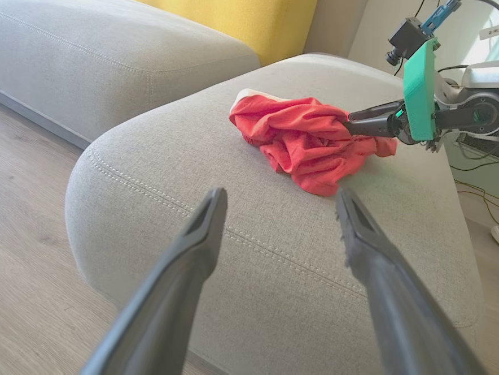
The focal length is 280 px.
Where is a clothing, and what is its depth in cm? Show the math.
Position in the image: (294, 128)
Endpoints: (236, 100), (358, 170)
Size in the image = √((358 − 236)² + (170 − 100)²) = 141 px
Actual size ≈ 16.9 cm
Depth = focal length × actual size / size in the image = 280 × 16.9 / 141 = 33.6 cm
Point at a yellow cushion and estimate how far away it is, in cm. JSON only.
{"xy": [252, 2], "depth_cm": 94.0}
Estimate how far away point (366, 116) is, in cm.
30.8
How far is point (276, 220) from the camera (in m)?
0.298
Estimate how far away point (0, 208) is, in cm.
58.4
